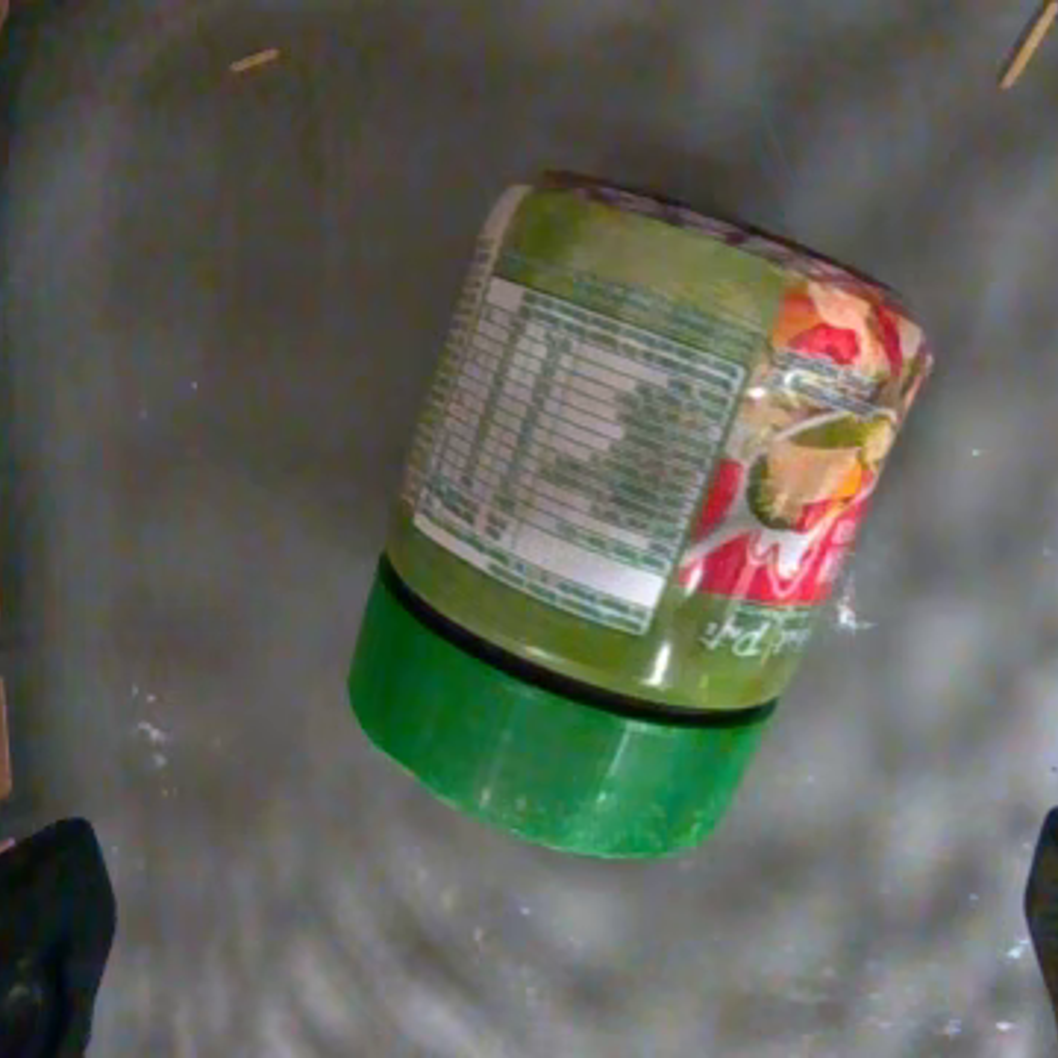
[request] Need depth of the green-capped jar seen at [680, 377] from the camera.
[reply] Approx. 4.5 in
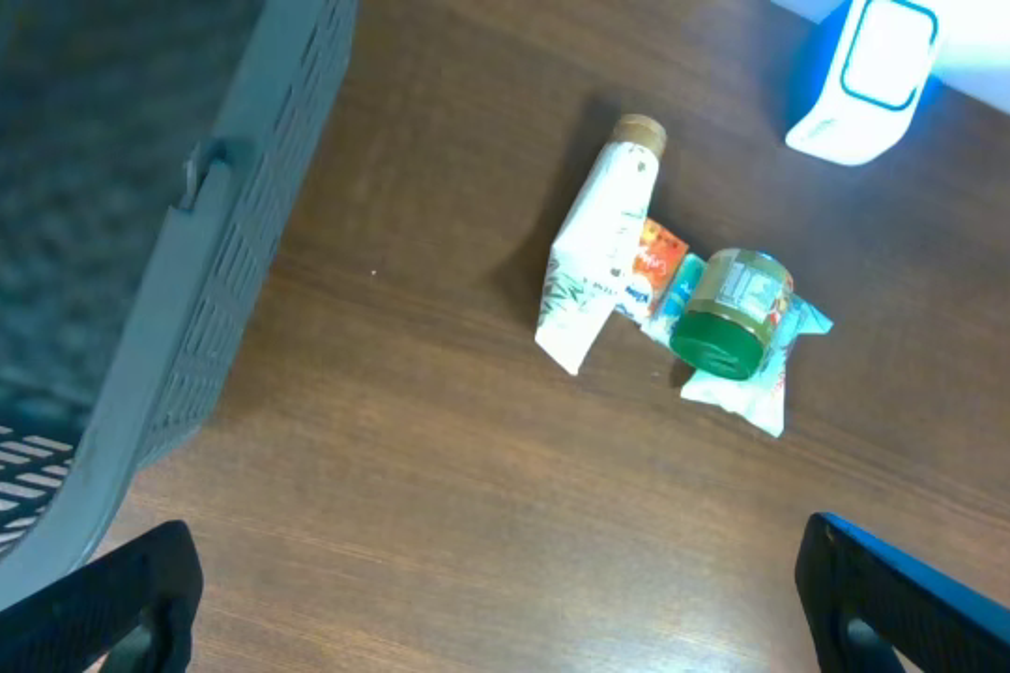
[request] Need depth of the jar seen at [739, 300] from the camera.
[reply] Approx. 17.1 in
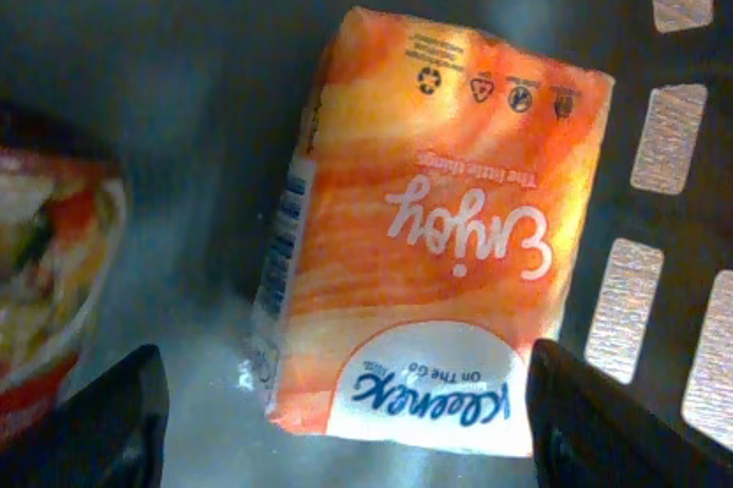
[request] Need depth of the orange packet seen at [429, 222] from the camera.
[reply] Approx. 3.9 in
